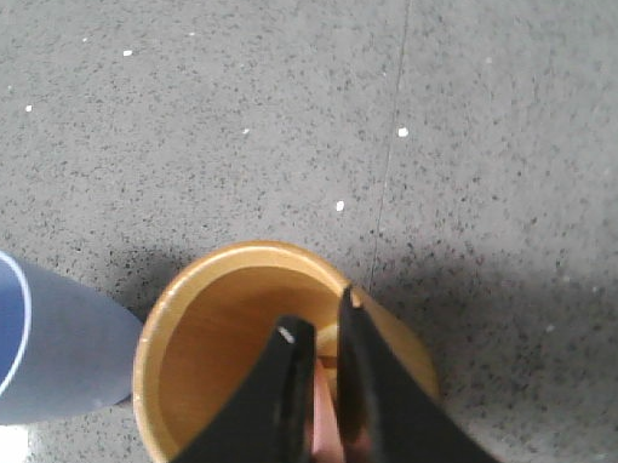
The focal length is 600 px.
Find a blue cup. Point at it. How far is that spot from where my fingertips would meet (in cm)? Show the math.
Where the fingertips would meet: pixel (329, 359), depth ≈ 11.7 cm
Blue cup: pixel (30, 346), depth ≈ 24.8 cm
Forward = object depth - fingertip depth = 24.8 - 11.7 = 13.1 cm
Right of the fingertips ≈ -11.9 cm
Down from the fingertips ≈ 3.0 cm
Straight-line distance = sqrt(forward^2 + right^2 + down^2) = sqrt(13.1^2 + (-11.9)^2 + 3.0^2) = 18.0 cm
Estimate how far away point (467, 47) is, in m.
0.35
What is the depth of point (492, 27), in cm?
34.6
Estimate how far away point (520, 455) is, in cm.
26.7
